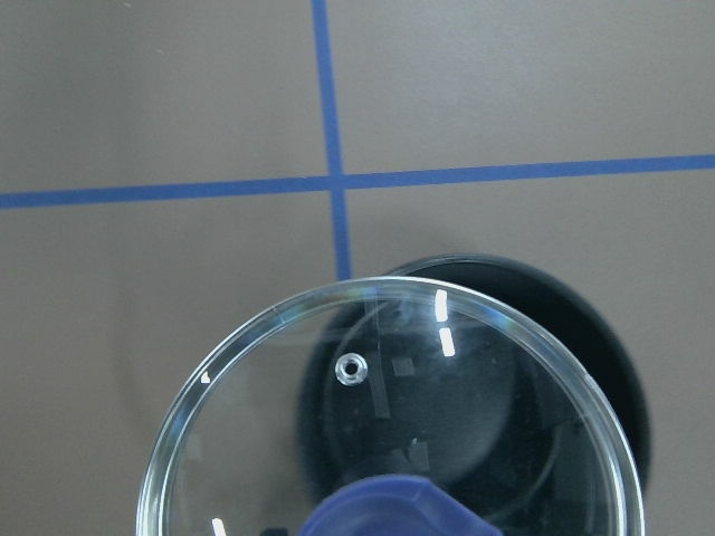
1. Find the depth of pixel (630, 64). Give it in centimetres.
36.3 centimetres
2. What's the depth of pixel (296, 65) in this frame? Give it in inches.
14.0 inches
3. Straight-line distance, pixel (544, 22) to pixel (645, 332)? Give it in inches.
8.8 inches
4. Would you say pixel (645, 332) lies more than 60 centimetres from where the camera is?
no
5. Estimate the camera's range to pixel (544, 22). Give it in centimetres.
36.3 centimetres
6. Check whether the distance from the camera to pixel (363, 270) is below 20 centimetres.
no
